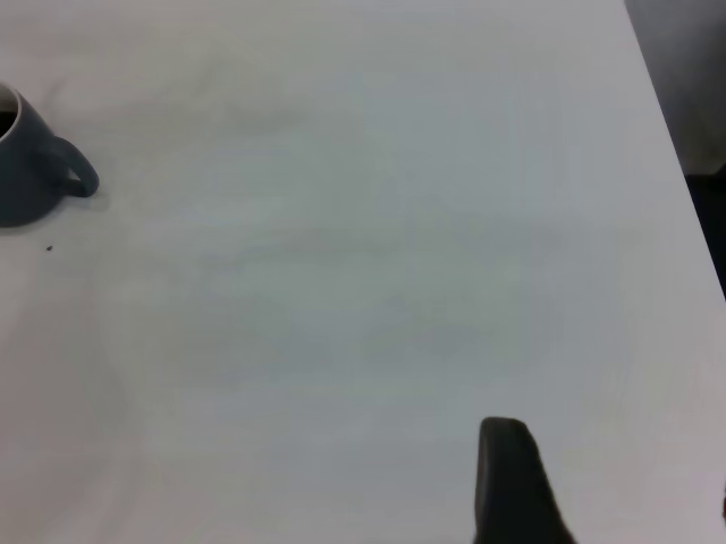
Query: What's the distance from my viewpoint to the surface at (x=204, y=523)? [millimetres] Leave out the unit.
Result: 456
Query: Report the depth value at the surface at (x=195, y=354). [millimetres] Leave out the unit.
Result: 516
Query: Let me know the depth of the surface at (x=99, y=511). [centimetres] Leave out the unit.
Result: 45.8
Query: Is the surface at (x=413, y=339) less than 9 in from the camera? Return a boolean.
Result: False
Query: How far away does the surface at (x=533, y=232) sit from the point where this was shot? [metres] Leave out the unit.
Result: 0.578
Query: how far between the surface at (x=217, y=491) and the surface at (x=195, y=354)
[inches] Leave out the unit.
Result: 4.1
